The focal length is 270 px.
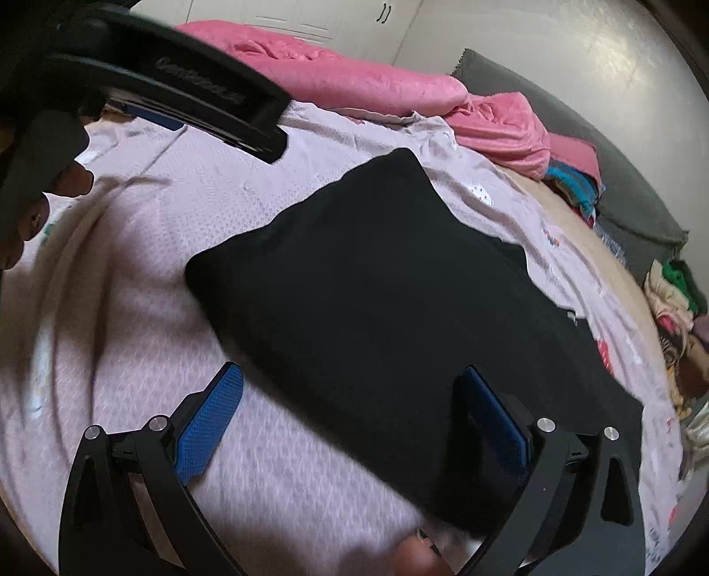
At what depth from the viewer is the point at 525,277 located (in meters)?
0.22

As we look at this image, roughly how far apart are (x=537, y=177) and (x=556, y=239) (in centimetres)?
85.4

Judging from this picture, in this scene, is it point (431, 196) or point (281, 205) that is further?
point (431, 196)

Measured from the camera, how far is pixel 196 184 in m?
0.18

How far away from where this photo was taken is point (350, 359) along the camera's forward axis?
114 millimetres

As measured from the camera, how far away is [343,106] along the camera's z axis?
42.8 cm

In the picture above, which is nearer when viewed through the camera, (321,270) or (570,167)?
(321,270)

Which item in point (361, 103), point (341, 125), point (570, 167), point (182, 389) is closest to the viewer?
point (182, 389)

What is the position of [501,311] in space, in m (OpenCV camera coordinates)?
(0.102, 0.014, 0.165)

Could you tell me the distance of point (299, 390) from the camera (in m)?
0.10

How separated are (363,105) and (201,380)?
0.54 metres

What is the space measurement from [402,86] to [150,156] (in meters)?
0.54

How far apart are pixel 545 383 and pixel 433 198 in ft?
0.58

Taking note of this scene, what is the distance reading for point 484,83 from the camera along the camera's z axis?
54.35 inches

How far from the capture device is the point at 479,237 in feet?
0.76

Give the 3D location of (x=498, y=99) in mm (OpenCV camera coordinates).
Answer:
(734, -964, 957)

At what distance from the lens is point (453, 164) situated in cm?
37.3

